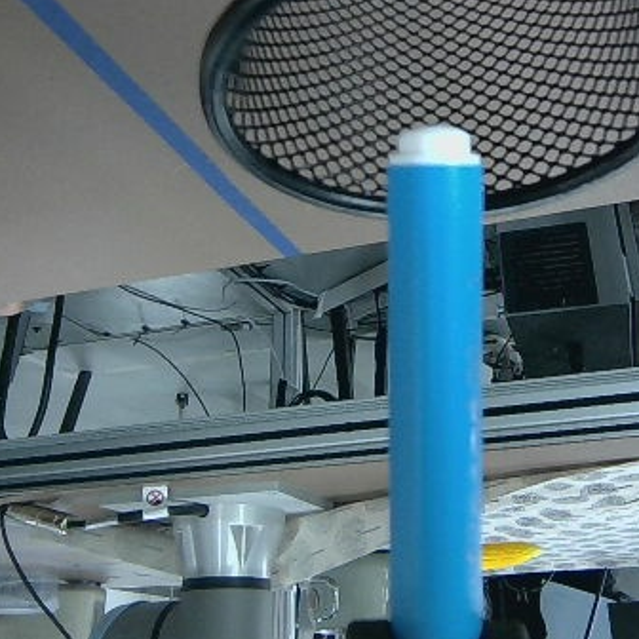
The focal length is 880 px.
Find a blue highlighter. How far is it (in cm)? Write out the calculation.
Pixel: (436, 177)
Edges: (390, 388), (480, 388)
Span in the image = 480 − 390 = 90 px
Real span ≈ 1.3 cm
Depth = focal length × real span ÷ span in the image = 880 × 1.3 ÷ 90 = 12.7 cm
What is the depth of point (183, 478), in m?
1.070
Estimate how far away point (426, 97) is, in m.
0.199
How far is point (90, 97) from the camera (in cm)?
32.1
